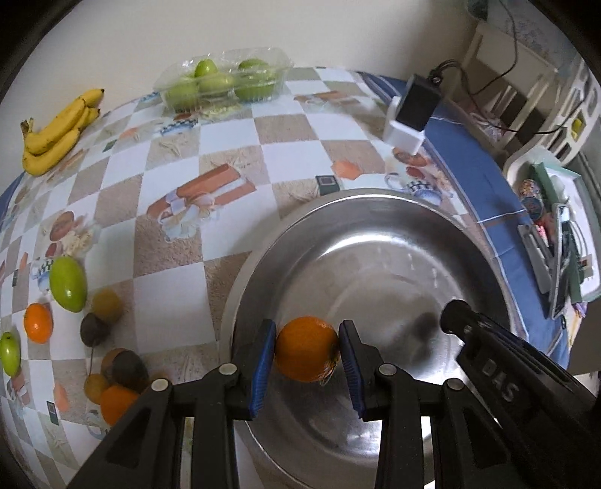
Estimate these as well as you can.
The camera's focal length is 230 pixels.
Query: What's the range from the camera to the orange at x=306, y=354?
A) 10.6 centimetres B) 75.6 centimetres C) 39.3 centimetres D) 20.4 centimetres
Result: A
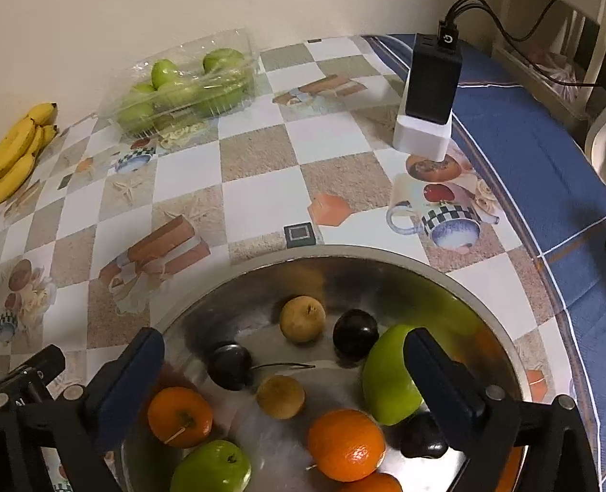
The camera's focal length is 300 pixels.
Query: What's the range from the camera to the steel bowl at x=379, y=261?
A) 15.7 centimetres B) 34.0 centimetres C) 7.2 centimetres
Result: A
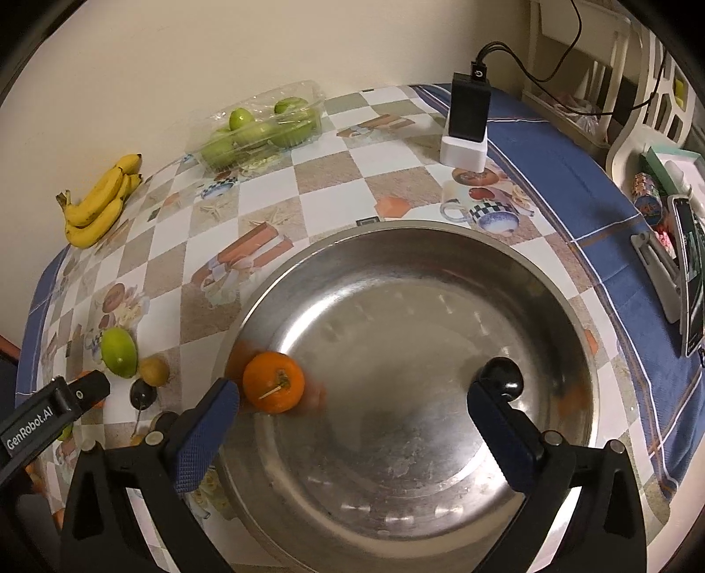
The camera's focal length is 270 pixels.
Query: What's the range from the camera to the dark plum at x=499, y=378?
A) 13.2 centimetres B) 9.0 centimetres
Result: A
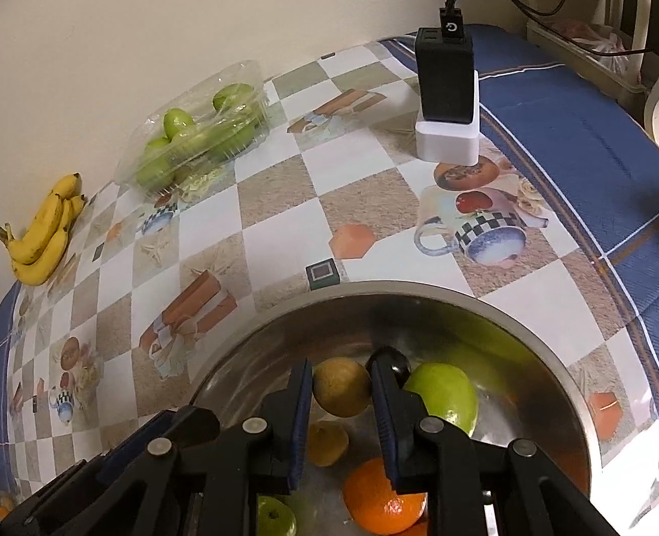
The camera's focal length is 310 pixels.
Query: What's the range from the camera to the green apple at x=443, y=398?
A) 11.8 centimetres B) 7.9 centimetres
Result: A
